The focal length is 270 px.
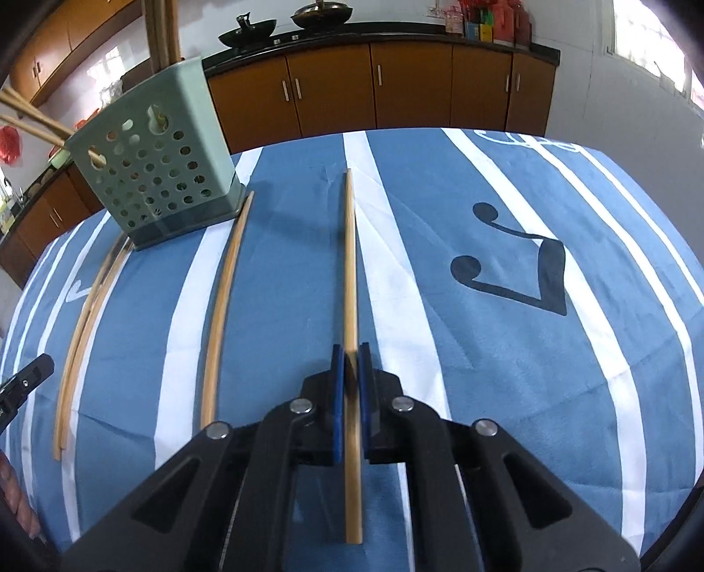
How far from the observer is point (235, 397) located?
0.122 metres

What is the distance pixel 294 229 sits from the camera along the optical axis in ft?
0.638

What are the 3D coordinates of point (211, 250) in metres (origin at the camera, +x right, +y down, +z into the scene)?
(-0.110, -0.029, 0.193)

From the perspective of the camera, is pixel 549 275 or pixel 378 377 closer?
pixel 378 377

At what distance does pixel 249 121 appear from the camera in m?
1.058

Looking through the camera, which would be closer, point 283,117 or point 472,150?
point 472,150

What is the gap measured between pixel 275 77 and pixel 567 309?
52.01 inches

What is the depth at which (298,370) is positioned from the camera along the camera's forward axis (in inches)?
5.08

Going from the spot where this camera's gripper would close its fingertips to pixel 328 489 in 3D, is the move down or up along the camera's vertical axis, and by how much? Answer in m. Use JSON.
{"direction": "down", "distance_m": 0.051}

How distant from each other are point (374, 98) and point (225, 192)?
1.222 m

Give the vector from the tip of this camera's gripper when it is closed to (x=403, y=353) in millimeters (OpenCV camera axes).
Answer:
(25, -4, 0)

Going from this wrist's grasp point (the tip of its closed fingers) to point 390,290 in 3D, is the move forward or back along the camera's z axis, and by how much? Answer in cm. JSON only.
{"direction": "forward", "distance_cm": 2.4}

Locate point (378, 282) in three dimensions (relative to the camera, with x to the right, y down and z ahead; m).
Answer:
(0.016, -0.003, 0.158)

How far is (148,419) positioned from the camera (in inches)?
4.43

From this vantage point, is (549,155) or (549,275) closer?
(549,275)

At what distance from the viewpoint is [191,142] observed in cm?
15.2

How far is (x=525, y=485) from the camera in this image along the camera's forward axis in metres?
0.041

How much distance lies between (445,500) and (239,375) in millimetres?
119

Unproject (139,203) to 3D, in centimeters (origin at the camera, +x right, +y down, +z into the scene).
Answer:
(-18.5, -7.4, 17.5)

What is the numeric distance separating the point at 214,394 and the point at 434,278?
0.140m

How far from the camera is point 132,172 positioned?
151mm

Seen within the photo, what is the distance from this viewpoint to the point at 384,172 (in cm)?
23.4

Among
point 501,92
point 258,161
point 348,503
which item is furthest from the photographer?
point 501,92

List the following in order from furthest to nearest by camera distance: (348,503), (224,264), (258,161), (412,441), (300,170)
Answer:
1. (258,161)
2. (300,170)
3. (224,264)
4. (348,503)
5. (412,441)

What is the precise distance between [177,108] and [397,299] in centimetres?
19.5

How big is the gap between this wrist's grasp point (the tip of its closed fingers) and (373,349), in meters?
0.012

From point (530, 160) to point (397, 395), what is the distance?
32.4 cm
